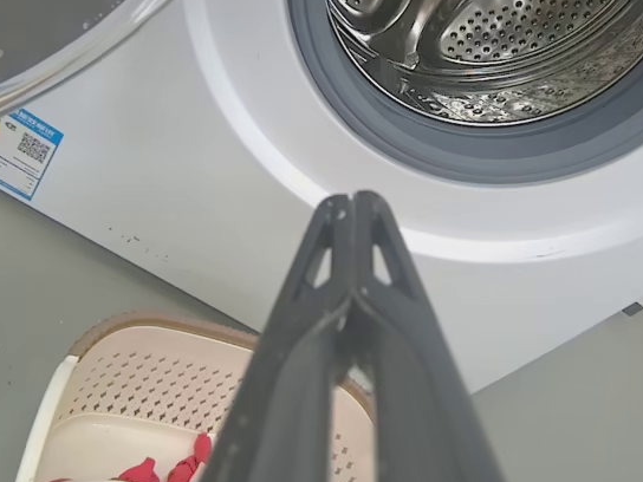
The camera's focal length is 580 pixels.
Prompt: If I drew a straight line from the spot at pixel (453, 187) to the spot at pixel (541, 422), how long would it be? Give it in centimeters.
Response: They're about 60.0 centimeters apart.

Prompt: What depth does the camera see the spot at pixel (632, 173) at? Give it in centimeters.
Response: Roughly 49.1 centimeters from the viewpoint.

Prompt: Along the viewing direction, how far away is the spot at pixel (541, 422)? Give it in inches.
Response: 37.9 inches.

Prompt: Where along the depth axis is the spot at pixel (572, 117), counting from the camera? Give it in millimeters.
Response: Somewhere near 507 millimeters.

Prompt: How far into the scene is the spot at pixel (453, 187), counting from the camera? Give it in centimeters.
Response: 53.4 centimeters from the camera.

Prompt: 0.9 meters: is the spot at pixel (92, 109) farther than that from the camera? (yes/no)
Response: No.

